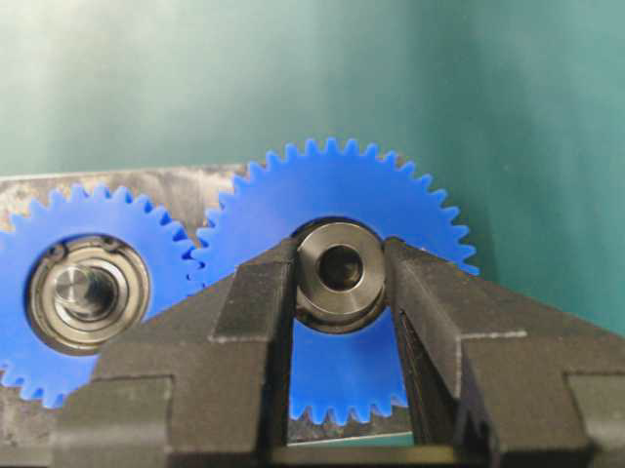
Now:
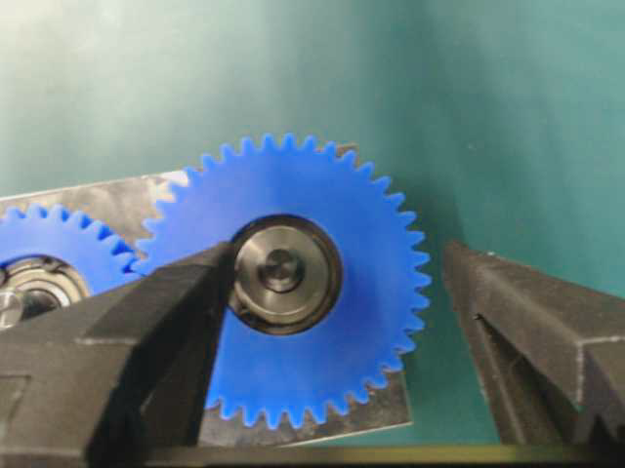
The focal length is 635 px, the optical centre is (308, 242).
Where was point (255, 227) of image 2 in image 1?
[314, 226]
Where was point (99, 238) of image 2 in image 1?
[161, 223]
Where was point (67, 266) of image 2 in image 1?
[128, 248]
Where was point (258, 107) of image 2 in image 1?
[305, 110]
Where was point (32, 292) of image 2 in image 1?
[92, 270]
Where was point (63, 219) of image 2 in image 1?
[127, 202]
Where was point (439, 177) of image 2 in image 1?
[476, 194]
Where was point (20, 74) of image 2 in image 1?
[73, 54]
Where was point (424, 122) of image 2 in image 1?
[464, 139]
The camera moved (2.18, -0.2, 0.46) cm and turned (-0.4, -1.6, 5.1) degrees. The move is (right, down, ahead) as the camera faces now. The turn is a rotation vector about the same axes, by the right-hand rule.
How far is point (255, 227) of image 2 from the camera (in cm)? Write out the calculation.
Match in image 1: (314, 226)
Lens distortion: small
Without the rotation = (314, 226) rotated by (0.4, 1.6, -5.1) degrees = (330, 220)
Parallax in x = 330 - 255 = 75 px
Pixels from centre = 330 - 308 = 22 px
Depth = (focal length * move right - pixels from centre * move ahead) / parallax = (635 * 2.18 - 22 * 0.46) / 75 = (1384.3 - 10.12) / 75 = 1374.18 / 75 = 18.3 cm
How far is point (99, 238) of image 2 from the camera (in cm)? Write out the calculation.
Match in image 1: (161, 223)
Lens distortion: small
Without the rotation = (161, 223) rotated by (0.4, 1.6, -5.1) degrees = (178, 231)
Parallax in x = 178 - 99 = 79 px
Pixels from centre = 178 - 308 = -130 px
Depth = (focal length * move right - pixels from centre * move ahead) / parallax = (635 * 2.18 - (-130) * 0.46) / 79 = (1384.3 - (-59.8)) / 79 = 1444.1 / 79 = 18.3 cm
